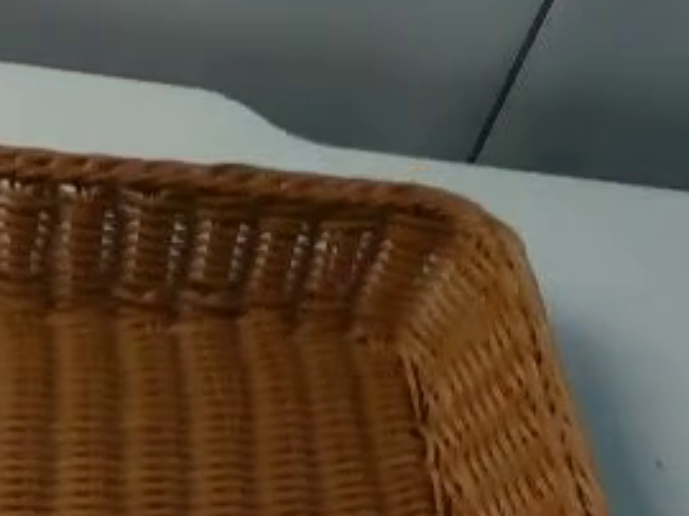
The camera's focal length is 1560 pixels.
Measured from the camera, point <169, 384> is 59.5 cm away.
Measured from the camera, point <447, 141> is 81.8 cm away.
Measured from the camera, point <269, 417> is 59.7 cm away.
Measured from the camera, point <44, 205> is 58.0 cm away.
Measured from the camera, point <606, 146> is 83.6 cm away.
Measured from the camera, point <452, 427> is 60.3 cm away.
